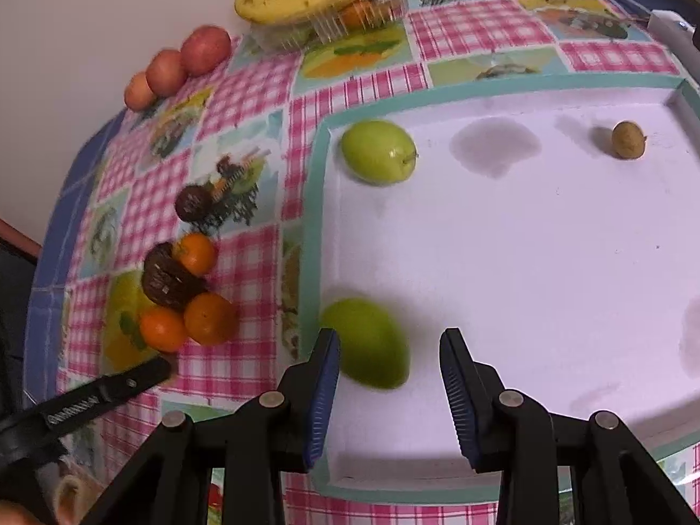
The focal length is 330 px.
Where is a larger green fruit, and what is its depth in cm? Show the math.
Location: (377, 149)
Opposite edges: (346, 160), (414, 143)
Apparent size = √((414 − 346)² + (160 − 143)²) = 70 px
Real size ≈ 4.2 cm
Depth = focal length × real size ÷ apparent size = 330 × 4.2 ÷ 70 = 19.8 cm
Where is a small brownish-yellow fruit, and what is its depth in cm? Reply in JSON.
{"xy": [627, 137], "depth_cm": 15.3}
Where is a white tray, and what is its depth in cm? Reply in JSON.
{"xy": [627, 287], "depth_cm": 14.5}
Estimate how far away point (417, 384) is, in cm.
16.0
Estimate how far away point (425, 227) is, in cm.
19.1
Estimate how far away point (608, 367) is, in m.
0.135
